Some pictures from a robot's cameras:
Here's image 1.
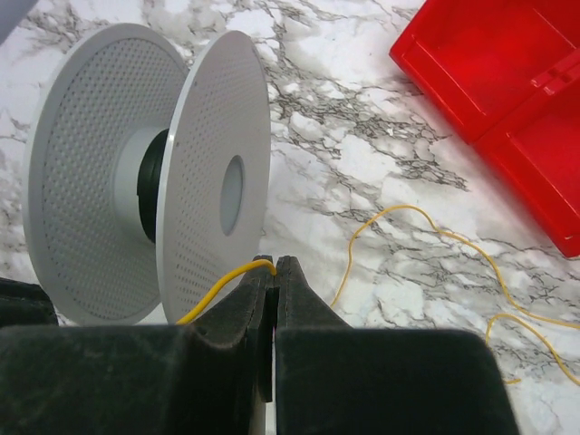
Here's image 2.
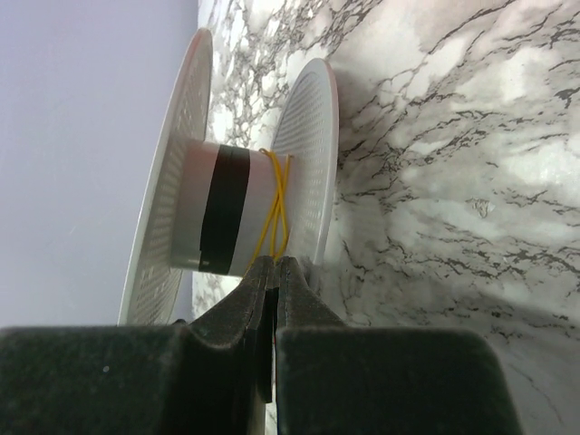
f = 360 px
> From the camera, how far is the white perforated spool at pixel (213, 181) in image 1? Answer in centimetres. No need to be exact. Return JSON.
{"estimate_cm": 19}
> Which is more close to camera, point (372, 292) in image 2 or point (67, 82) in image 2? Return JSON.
{"estimate": "point (372, 292) in image 2"}
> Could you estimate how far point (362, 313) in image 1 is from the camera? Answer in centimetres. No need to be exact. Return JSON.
{"estimate_cm": 31}
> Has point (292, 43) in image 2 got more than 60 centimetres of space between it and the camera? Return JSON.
{"estimate": false}
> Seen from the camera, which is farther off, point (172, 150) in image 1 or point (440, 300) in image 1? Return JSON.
{"estimate": "point (440, 300) in image 1"}
